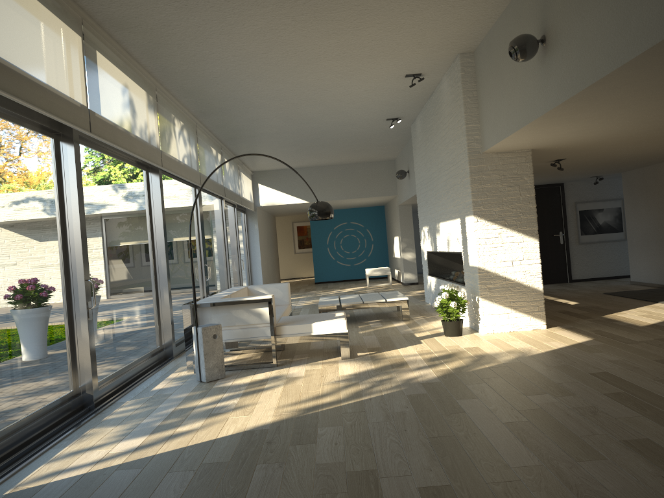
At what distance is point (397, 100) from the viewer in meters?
8.07

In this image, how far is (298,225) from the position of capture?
2121cm

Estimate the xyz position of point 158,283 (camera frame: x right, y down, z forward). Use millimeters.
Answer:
(-1884, 457, 6245)

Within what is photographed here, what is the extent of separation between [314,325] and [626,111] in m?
3.22

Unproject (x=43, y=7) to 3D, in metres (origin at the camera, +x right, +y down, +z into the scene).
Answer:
(-1.91, -1.56, 3.82)

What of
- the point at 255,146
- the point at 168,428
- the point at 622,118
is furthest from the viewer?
the point at 255,146

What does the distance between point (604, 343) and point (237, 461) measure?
12.2ft

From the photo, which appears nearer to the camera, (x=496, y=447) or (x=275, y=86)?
(x=496, y=447)

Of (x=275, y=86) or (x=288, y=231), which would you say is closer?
(x=275, y=86)

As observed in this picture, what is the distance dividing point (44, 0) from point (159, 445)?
2.98 m

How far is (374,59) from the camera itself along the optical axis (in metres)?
6.22

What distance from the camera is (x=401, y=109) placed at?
8642mm

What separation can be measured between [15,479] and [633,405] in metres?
3.44

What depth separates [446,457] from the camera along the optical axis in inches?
110

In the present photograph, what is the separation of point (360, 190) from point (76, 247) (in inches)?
394

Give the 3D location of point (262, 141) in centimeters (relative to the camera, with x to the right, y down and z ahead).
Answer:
(-124, -178, 1020)

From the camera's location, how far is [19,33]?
11.4 ft

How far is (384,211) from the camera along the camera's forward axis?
57.0ft

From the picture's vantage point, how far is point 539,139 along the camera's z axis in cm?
560

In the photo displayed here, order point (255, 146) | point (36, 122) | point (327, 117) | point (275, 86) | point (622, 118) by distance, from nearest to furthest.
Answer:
point (36, 122)
point (622, 118)
point (275, 86)
point (327, 117)
point (255, 146)

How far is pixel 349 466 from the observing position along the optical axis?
2.79 m

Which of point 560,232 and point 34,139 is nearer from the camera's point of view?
point 34,139

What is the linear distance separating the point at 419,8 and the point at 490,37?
3.35ft
